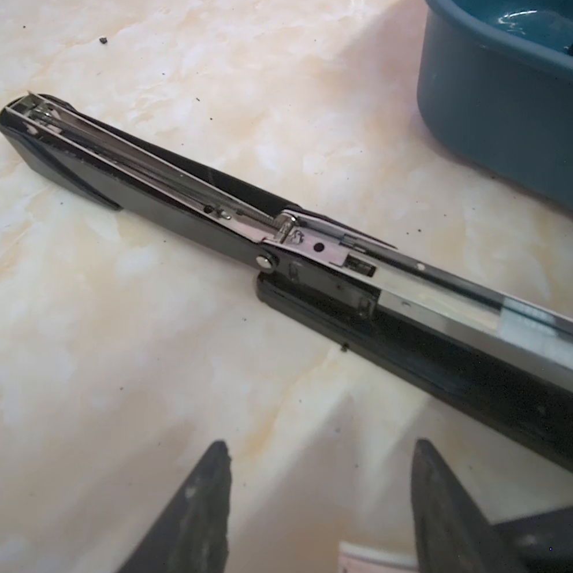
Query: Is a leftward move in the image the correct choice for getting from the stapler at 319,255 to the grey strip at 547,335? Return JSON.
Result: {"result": "no"}
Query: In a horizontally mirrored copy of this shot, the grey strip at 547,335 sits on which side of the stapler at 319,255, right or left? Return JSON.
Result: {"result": "left"}
